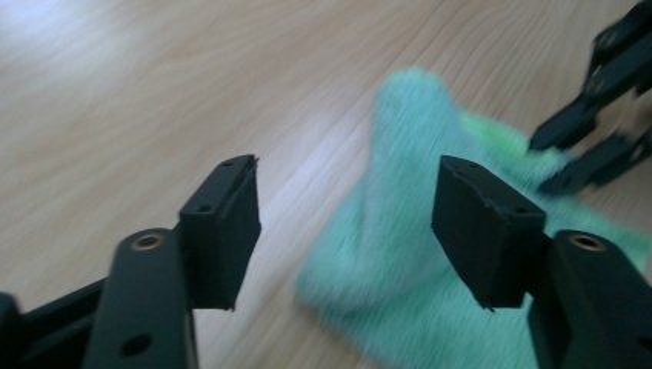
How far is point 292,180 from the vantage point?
0.567 feet

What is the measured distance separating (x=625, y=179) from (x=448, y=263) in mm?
137

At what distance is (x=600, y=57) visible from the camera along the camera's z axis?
163 mm

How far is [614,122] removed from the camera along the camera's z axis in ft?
0.71

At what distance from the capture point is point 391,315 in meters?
0.15

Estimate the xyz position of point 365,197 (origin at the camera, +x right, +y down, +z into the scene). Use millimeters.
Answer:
(20, 7, 168)

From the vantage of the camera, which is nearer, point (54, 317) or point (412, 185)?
point (54, 317)

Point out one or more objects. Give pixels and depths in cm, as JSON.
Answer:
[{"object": "cloth", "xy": [400, 231], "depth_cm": 15.1}]

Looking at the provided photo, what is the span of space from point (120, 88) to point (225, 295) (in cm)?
16.0

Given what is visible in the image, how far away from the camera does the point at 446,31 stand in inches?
9.51

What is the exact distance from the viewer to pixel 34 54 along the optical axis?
0.19m

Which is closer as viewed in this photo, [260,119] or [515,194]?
[515,194]

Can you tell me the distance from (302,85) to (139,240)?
0.15 meters

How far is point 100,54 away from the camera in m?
0.19

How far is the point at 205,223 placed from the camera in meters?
0.07

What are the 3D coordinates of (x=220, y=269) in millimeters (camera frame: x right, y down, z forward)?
(-24, 20, 77)

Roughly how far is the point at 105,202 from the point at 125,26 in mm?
119

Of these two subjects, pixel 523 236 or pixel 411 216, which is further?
pixel 411 216
